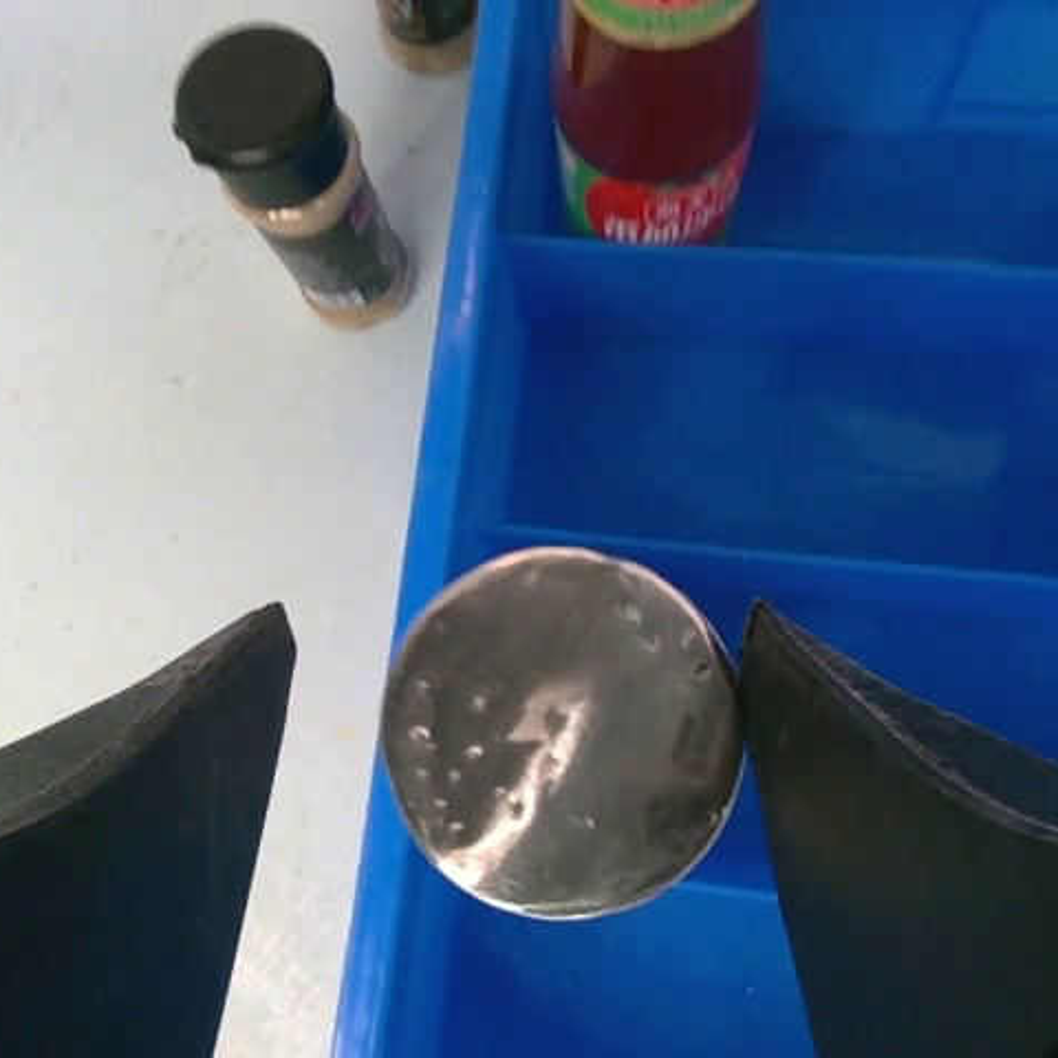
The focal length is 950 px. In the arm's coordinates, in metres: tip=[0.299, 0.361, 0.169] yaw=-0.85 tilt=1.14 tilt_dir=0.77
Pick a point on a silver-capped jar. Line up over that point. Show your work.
Silver-capped jar: pixel (565, 728)
Spot straight below the gripper: (511, 636)
Offset right in the image ≈ 0.009 m
Offset up in the image ≈ -0.014 m
Image right, in the arm's axes = (cos(yaw), sin(yaw)) = (cos(-0.85), sin(-0.85)) = (0.660, -0.751)
Image up, in the arm's axes = (-sin(yaw), cos(yaw)) = (0.751, 0.660)
Move = offset right * image right + offset up * image up = 0.009 * (0.660, -0.751) + (-0.014) * (0.751, 0.660) = (-0.005, -0.016) m
New position = tip + move = (0.299, 0.361) + (-0.005, -0.016) = (0.294, 0.345) m
Length of the move = sqrt((-0.005)^2 + (-0.016)^2) = 0.017 m
Lined up to begin with (within 0.02 m)? 0.017 < 0.02, so yes
